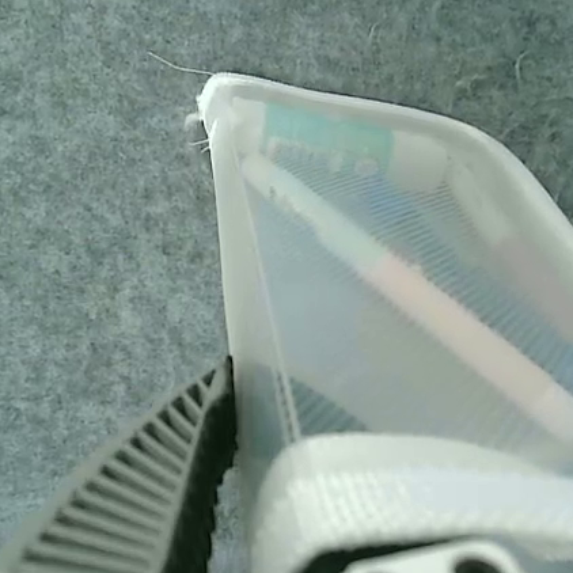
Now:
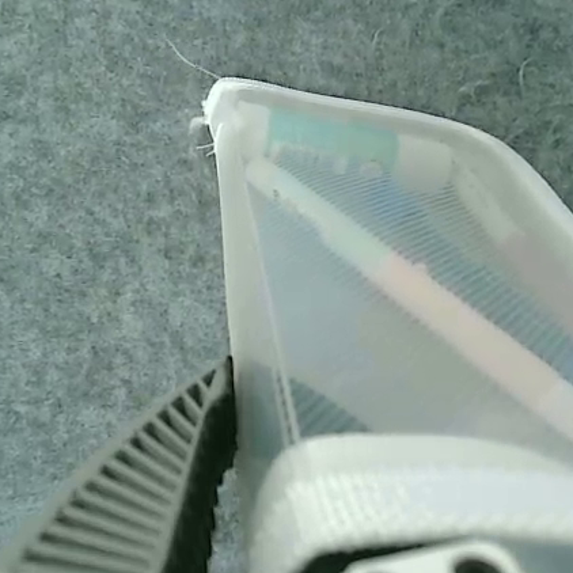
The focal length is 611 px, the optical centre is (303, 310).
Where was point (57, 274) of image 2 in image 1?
[56, 271]
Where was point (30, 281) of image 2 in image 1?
[29, 278]
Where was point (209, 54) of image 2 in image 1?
[206, 49]
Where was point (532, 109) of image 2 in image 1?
[529, 102]
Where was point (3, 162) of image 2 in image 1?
[1, 158]
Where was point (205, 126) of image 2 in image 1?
[200, 123]
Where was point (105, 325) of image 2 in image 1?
[103, 321]
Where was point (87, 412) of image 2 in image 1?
[87, 408]
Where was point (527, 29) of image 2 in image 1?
[524, 22]
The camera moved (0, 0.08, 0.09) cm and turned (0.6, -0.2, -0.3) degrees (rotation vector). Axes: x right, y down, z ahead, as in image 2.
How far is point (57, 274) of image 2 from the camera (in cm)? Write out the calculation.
Match in image 1: (56, 271)
Lens distortion: small
With the camera's turn undone = (56, 271) rotated by (-0.6, 0.2, 0.3) degrees = (59, 276)
Disparity in x = 59 - 57 = 2 px, too small to triangulate
Depth by eye ≈ 25.5 cm
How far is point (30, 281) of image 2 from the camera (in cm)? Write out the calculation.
Match in image 1: (29, 278)
Lens distortion: small
With the camera's turn undone = (29, 278) rotated by (-0.6, 0.2, 0.3) degrees = (32, 283)
Disparity in x = 32 - 30 = 2 px, too small to triangulate
Depth by eye ≈ 25.4 cm
